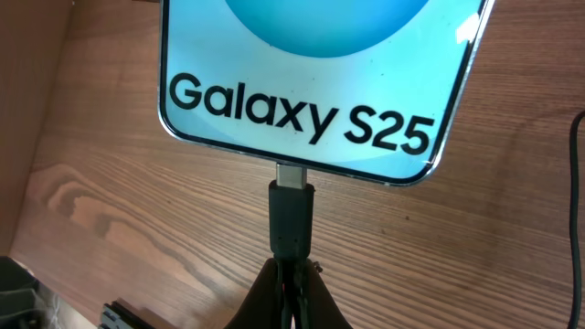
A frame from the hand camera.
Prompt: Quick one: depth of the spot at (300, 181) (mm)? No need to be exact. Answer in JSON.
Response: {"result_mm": 81}

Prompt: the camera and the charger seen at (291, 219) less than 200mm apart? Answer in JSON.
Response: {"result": true}

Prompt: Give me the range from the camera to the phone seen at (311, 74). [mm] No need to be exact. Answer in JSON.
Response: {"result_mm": 67}

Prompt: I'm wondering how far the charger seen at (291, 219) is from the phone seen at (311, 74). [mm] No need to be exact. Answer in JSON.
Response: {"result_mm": 41}

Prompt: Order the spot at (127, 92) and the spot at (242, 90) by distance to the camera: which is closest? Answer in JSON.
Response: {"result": "spot at (242, 90)"}

